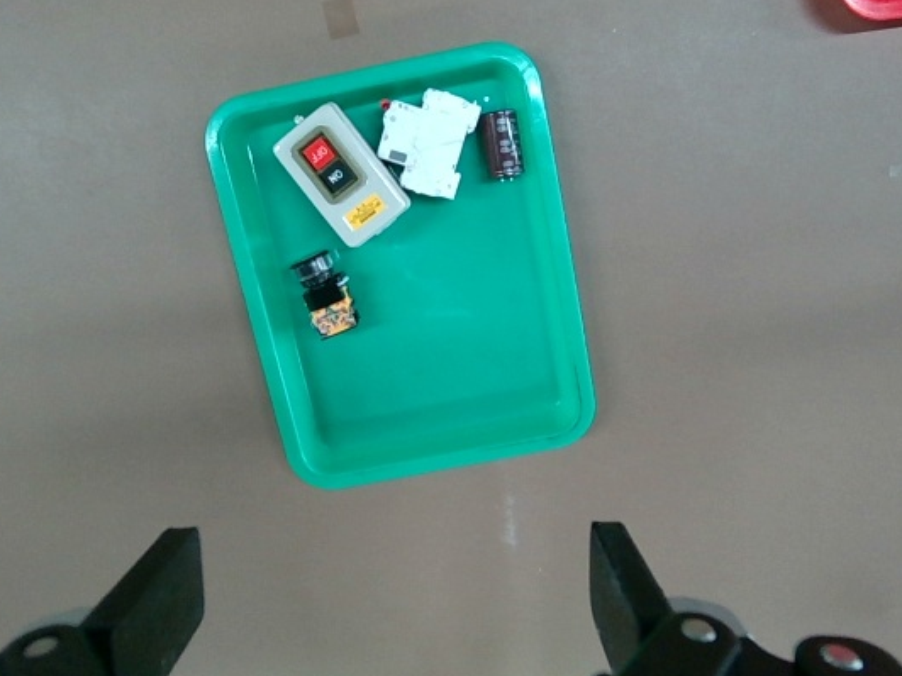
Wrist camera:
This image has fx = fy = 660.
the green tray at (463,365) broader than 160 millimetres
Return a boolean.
true
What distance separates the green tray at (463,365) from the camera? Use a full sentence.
Seen from the camera, the green tray at (463,365) lies at a depth of 0.567 metres.
